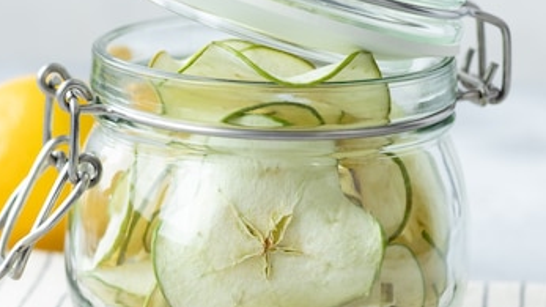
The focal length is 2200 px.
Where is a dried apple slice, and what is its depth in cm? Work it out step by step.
Pixel: (261, 243)
Endpoints: (153, 252), (381, 233)
Span in pixels = sqrt((381 - 153)**2 + (252 - 233)**2) = 229 px
Physical span ~ 6.0 cm
Depth = focal length * physical span / span in pixels = 2200 * 6.0 / 229 = 57.6 cm
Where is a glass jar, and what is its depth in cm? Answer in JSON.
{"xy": [265, 155], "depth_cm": 58.4}
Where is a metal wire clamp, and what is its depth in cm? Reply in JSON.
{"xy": [43, 164], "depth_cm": 60.5}
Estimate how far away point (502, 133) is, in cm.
95.8
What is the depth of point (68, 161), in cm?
60.6
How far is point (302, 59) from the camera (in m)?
0.602
